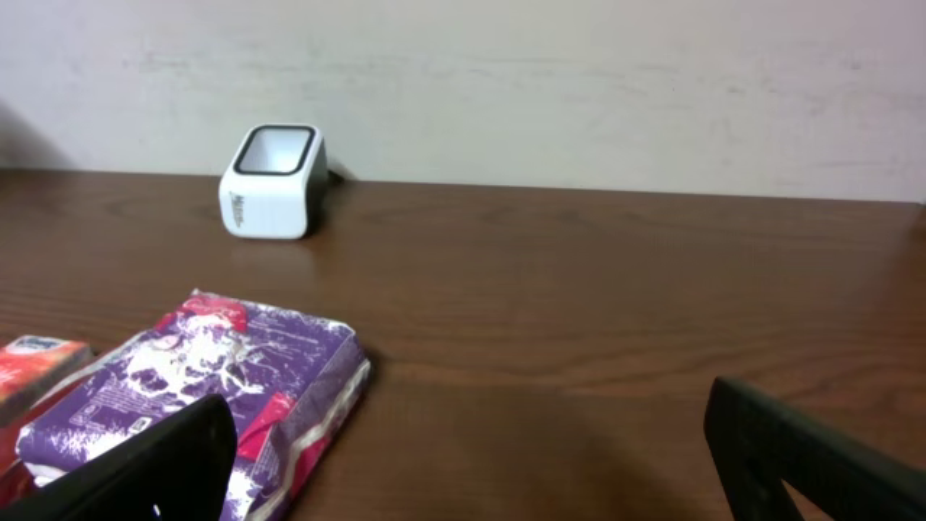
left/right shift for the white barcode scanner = Left by 0.18 m
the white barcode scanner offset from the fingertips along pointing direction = 0.38 m
